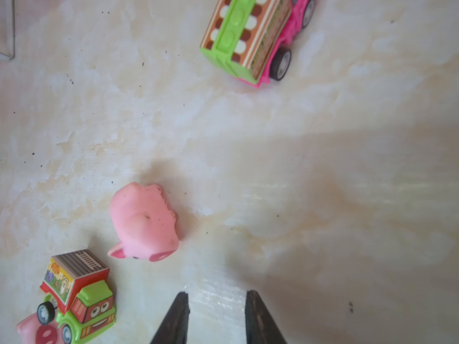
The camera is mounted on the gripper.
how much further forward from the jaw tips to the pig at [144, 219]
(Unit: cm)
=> 2.7 centimetres
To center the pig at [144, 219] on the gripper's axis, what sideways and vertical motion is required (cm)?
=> left: 3.5 centimetres, up: 2.3 centimetres
